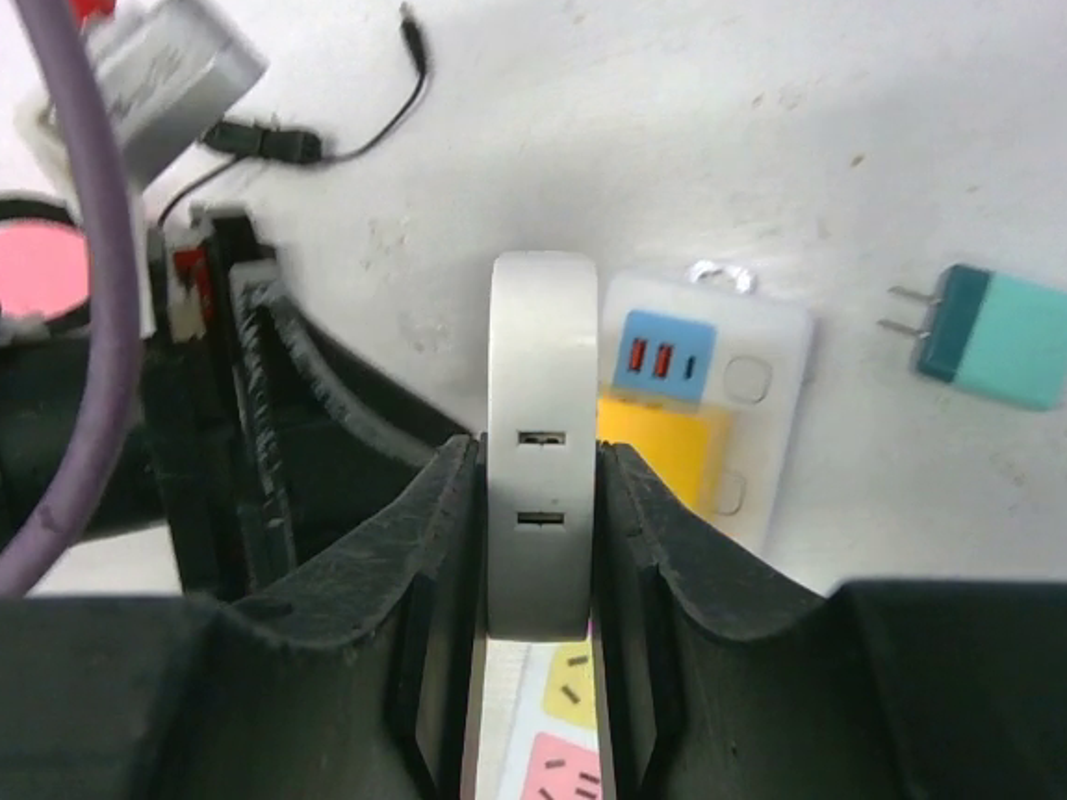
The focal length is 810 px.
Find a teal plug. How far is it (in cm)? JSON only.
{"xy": [1002, 336], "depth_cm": 27.0}
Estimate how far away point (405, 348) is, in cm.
36.8
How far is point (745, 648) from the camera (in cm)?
4.2
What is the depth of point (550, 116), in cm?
34.9
